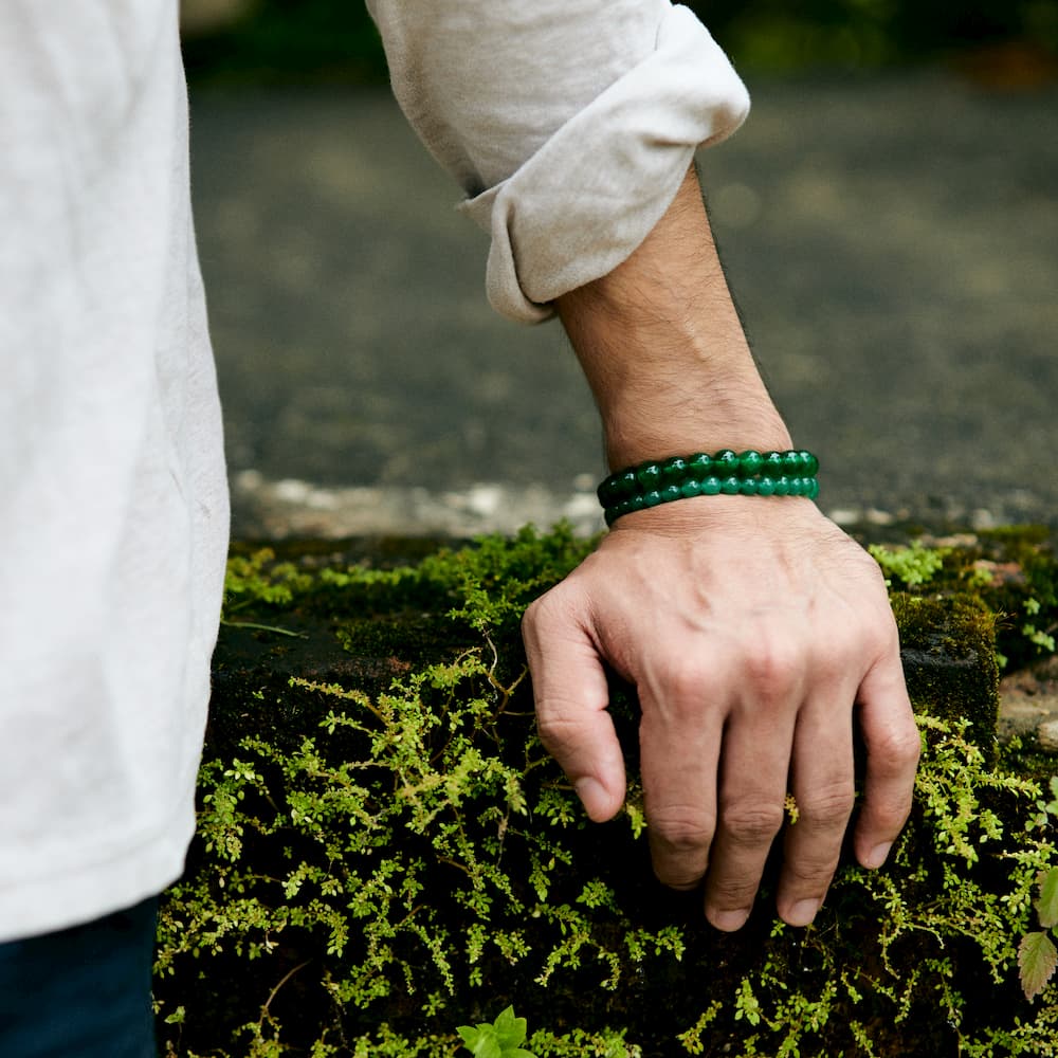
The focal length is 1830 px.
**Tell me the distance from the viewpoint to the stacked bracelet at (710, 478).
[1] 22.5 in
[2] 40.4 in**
1

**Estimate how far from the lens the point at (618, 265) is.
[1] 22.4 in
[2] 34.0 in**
1

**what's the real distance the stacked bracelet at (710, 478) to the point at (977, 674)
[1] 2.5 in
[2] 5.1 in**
2

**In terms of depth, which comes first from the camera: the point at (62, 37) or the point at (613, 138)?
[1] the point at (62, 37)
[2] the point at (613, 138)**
1

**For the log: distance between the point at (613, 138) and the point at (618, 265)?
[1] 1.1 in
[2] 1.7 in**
2

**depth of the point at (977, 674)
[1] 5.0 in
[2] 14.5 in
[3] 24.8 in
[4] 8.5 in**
3

